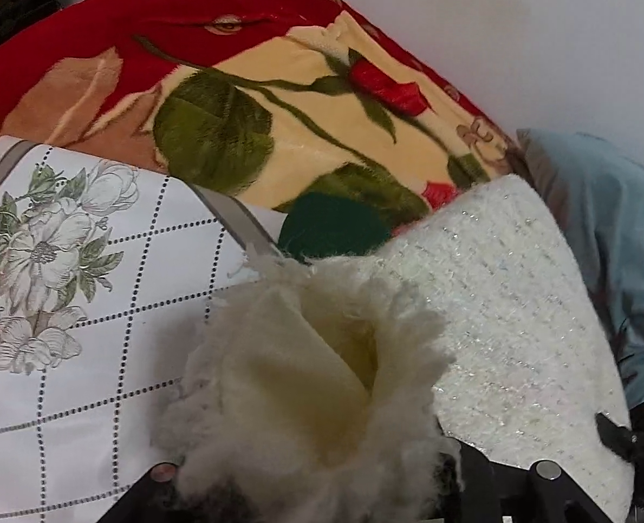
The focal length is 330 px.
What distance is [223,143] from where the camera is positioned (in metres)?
0.293

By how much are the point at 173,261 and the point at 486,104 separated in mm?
733

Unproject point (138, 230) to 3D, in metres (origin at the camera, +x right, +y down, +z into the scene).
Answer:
(-0.138, -0.026, 0.223)

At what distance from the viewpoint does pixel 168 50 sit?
313 millimetres

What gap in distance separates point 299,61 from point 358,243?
1.129 feet

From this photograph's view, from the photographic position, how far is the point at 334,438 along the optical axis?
78 mm

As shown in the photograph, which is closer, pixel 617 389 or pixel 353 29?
pixel 617 389

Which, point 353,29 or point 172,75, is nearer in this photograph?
point 172,75

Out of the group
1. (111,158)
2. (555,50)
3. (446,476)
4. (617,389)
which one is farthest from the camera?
(555,50)

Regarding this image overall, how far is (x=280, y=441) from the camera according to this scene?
7.4 cm

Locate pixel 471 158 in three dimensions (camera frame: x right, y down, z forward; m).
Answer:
(0.250, -0.182, 0.509)

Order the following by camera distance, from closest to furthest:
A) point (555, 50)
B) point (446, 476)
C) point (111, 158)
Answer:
point (446, 476) → point (111, 158) → point (555, 50)

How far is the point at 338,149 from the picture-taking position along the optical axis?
362 mm

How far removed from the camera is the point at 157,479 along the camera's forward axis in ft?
0.204

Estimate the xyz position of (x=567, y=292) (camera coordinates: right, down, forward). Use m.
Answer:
(0.124, 0.012, 0.134)

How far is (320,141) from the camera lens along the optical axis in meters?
0.355

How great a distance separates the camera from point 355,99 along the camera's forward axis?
427 mm

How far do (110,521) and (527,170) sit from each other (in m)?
0.695

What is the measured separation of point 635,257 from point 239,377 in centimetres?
55.7

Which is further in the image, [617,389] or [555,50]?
[555,50]

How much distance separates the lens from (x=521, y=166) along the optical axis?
0.542m

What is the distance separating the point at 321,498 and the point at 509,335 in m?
0.098
